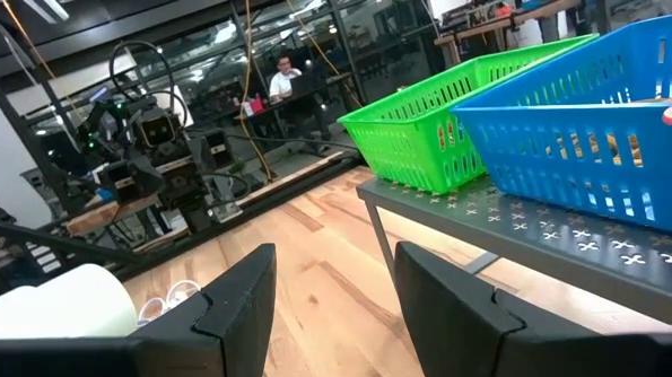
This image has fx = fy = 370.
Before grasping the green tray located at 417,150, does the gripper need to go left?

no

How far from the camera would you say the green tray located at 417,150 is? No need to be exact.

about 230 mm

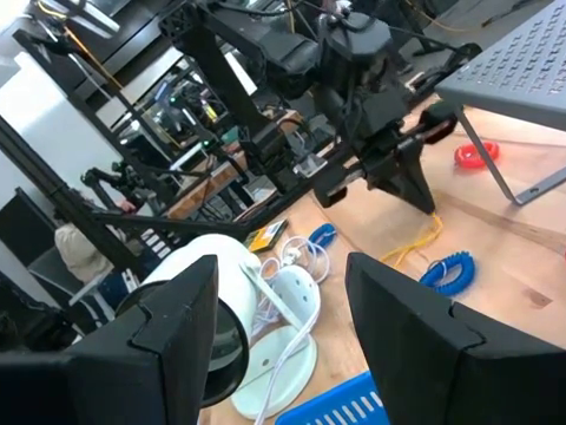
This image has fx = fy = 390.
Before grasping the grey perforated stand located at 551,78, does the gripper need to go left?

no

How far from the camera would you say the grey perforated stand located at 551,78 is? No need to be exact.

about 214 mm

